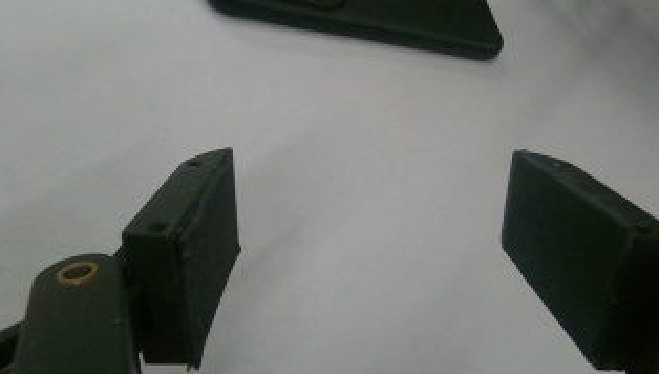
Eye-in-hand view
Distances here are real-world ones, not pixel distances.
Judging from the image, how far is the spot at pixel <173, 286> from the spot at pixel <250, 320>? Answer: As the crow flies, the spot at pixel <173, 286> to the spot at pixel <250, 320> is 8.1 cm.
Is the spot at pixel <280, 64> nearer to the camera than the spot at pixel <519, 68>, or the other way round? Answer: Between the spot at pixel <519, 68> and the spot at pixel <280, 64>, the one that comes first in depth is the spot at pixel <280, 64>.
I need to know if the spot at pixel <173, 286> is closer than 16 cm to the camera. Write 1 for yes and 0 for no. Answer: 1
